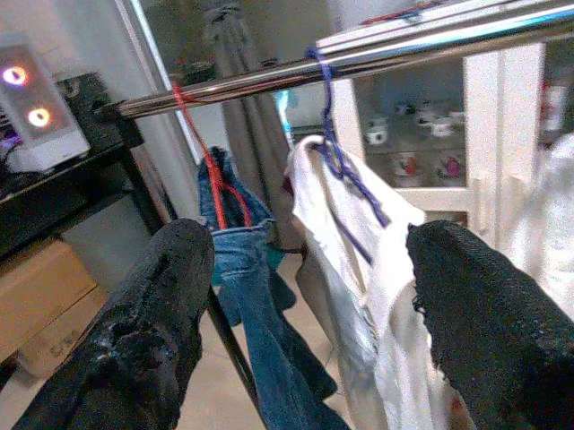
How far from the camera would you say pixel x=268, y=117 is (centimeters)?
Around 125.2cm.

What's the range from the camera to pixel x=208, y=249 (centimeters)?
Around 9.8cm.

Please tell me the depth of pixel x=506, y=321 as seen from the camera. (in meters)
Looks like 0.063m.

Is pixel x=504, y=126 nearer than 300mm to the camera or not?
Nope

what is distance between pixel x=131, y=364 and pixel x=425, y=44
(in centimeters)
Close to 27.8cm.

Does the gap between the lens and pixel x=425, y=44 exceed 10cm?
Yep

